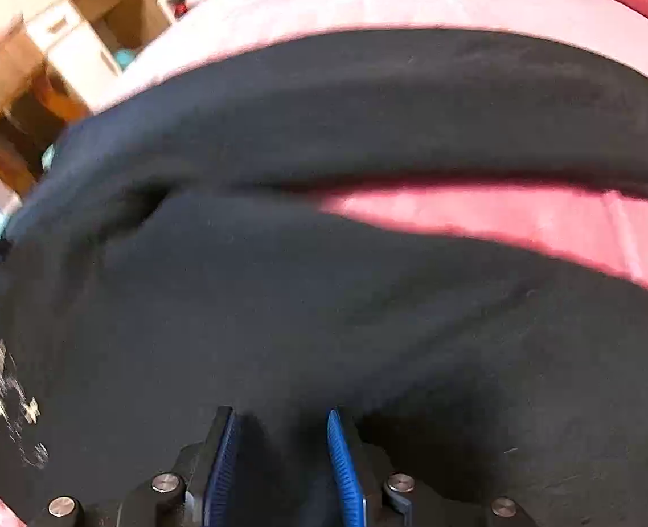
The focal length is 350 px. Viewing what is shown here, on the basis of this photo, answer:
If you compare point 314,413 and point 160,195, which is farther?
point 160,195

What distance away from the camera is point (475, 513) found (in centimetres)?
6.3

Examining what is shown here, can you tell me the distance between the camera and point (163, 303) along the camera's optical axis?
0.15 metres

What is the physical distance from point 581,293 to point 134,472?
0.687 ft

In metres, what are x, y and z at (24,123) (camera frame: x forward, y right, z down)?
(0.956, -1.165, -0.650)

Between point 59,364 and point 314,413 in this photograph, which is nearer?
point 314,413

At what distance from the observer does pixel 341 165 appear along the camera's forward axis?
16.1cm

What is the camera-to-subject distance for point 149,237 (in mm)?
178

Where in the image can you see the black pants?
(347, 289)

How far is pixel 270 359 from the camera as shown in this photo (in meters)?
0.12

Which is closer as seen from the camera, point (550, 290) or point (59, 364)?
point (550, 290)

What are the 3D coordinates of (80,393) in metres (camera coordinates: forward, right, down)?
(0.142, -0.127, 0.064)

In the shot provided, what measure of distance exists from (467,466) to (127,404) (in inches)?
5.80

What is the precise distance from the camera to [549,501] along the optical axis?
0.277ft

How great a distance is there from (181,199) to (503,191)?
0.538 feet

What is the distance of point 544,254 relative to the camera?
0.13m

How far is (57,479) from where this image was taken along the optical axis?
4.77 inches

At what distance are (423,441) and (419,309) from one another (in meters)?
0.05
